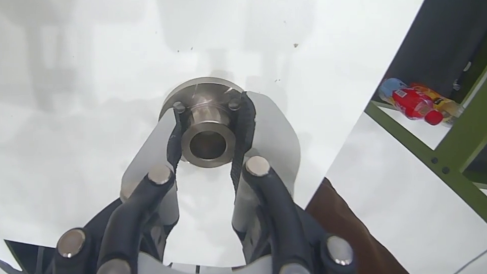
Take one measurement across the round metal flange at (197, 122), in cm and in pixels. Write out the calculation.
Real span ~ 4.5 cm
Opposite edges: (192, 164), (204, 77)
Span in pixels = sqrt((204 - 192)**2 + (164 - 77)**2) = 88 px
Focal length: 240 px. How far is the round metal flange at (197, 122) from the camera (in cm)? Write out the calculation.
Distance = focal length * real span / span in pixels = 240 * 4.5 / 88 = 12.3 cm
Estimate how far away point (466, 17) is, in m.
0.557
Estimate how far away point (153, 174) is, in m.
0.083
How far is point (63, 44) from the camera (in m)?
0.120
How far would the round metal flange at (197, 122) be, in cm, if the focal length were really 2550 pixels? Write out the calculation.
Distance = focal length * real span / span in pixels = 2550 * 4.5 / 88 = 130.4 cm
